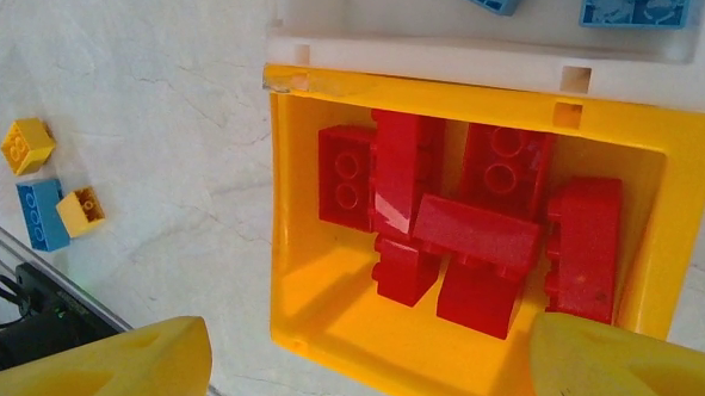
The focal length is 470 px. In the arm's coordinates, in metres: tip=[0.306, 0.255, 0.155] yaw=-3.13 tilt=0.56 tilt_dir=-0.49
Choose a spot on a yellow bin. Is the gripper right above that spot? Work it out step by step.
Yellow bin: pixel (468, 376)
Spot straight below the gripper: (495, 207)
Error right in the picture ≈ -0.003 m
Error up in the picture ≈ -0.061 m
Picture right, in the arm's axes = (cos(yaw), sin(yaw)) = (cos(-3.13), sin(-3.13)) = (-1.000, -0.012)
Picture up, in the arm's axes = (-sin(yaw), cos(yaw)) = (0.012, -1.000)
Move = error right · picture right + error up · picture up = -0.003 · (-1.000, -0.012) + (-0.061) · (0.012, -1.000) = (0.002, 0.061) m
Goal = tip + move = (0.306, 0.255) + (0.002, 0.061) = (0.308, 0.316) m
Length of the move = √(0.002² + 0.061²) = 0.061 m
Lined up (within 0.02 m)? 0.061 ≥ 0.02, so no
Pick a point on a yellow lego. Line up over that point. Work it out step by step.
Yellow lego: pixel (28, 146)
Spot straight below the gripper: (495, 207)
Error right in the picture ≈ -0.404 m
Error up in the picture ≈ -0.007 m, after correcting for the viewing angle (in raw pixels, the point is above the landing spot)
Picture right, in the arm's axes = (cos(yaw), sin(yaw)) = (cos(-3.13), sin(-3.13)) = (-1.000, -0.012)
Picture up, in the arm's axes = (-sin(yaw), cos(yaw)) = (0.012, -1.000)
Move = error right · picture right + error up · picture up = -0.404 · (-1.000, -0.012) + (-0.007) · (0.012, -1.000) = (0.404, 0.012) m
Goal = tip + move = (0.306, 0.255) + (0.404, 0.012) = (0.710, 0.267) m
Length of the move = √(0.404² + 0.012²) = 0.404 m
Lined up already (within 0.02 m)? 0.404 ≥ 0.02, so no
